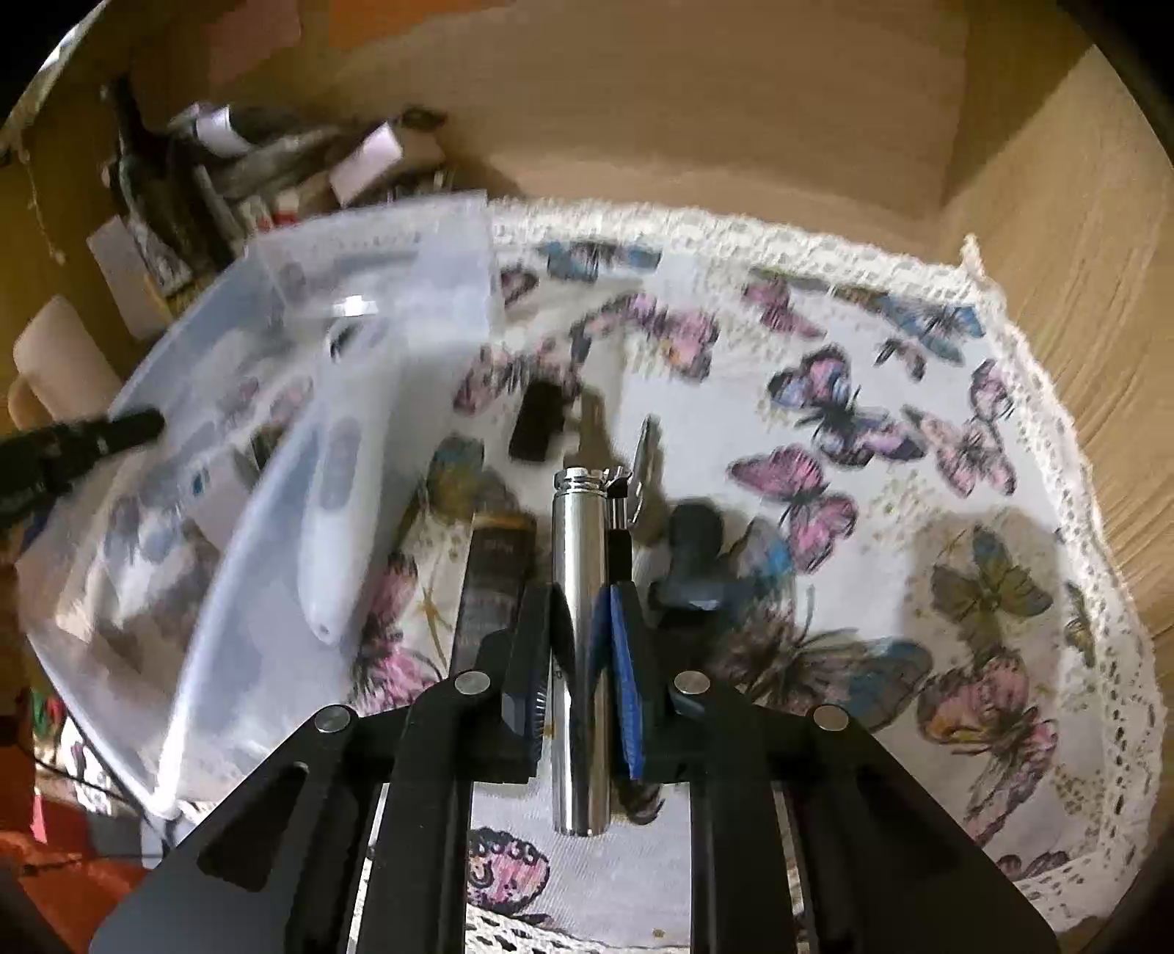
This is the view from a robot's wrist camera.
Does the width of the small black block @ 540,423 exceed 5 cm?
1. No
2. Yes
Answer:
1.
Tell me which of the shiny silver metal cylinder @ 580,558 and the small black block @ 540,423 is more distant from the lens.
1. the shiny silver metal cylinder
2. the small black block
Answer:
2.
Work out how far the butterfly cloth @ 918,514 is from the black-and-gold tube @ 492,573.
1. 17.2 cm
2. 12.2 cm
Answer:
1.
